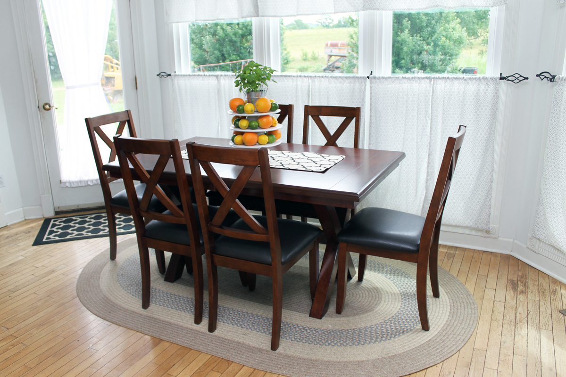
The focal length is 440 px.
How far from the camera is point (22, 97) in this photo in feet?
12.0

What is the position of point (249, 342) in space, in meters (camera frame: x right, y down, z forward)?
(-0.16, 0.73, 2.11)

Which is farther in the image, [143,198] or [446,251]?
[446,251]

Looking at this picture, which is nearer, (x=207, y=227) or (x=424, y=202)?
(x=207, y=227)

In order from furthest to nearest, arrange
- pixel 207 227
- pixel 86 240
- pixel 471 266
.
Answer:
pixel 86 240
pixel 471 266
pixel 207 227

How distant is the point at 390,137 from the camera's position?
3170 millimetres

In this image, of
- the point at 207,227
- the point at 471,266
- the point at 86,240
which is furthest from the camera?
the point at 86,240

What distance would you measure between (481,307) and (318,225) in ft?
4.94

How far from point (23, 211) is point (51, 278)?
4.32ft

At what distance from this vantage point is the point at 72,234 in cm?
349

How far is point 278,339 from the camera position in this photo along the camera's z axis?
6.68ft

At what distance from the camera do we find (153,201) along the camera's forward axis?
110 inches

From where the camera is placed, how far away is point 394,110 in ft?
10.2

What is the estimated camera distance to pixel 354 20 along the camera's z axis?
3201 millimetres

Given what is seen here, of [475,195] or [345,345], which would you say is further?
[475,195]

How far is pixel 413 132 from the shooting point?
3098 millimetres

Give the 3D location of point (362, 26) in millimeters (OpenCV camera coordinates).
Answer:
(564, -1160, 3162)

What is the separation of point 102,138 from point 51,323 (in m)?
1.25

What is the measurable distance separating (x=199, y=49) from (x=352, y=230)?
7.83ft

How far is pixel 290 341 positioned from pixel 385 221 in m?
0.76

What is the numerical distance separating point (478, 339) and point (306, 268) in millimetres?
1095

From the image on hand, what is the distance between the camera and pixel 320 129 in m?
3.00

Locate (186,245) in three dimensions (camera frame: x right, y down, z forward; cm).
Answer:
(-49, 28, 222)
